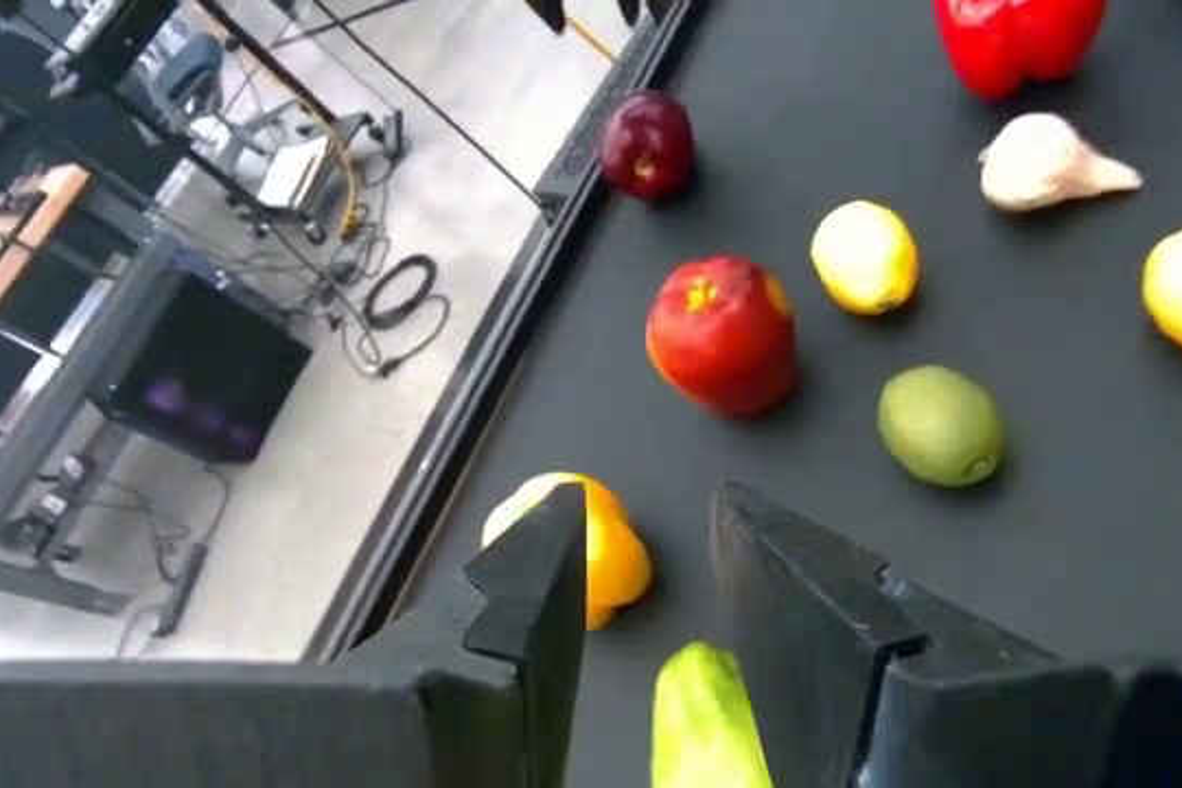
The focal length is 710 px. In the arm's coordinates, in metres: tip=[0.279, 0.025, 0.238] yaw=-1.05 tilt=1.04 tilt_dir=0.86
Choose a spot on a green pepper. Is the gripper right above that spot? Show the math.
Green pepper: pixel (708, 719)
Spot straight below the gripper: (911, 747)
Offset right in the image ≈ -0.069 m
Offset up in the image ≈ 0.010 m
Image right, in the arm's axes = (cos(yaw), sin(yaw)) = (cos(-1.05), sin(-1.05)) = (0.498, -0.867)
Image up, in the arm's axes = (-sin(yaw), cos(yaw)) = (0.867, 0.498)
Move = offset right * image right + offset up * image up = -0.069 * (0.498, -0.867) + 0.010 * (0.867, 0.498) = (-0.026, 0.065) m
Goal = tip + move = (0.279, 0.025) + (-0.026, 0.065) = (0.253, 0.090) m
Distance to move = sqrt((-0.026)^2 + 0.065^2) = 0.070 m
Lined up (within 0.02 m)? 0.070 >= 0.02, so no
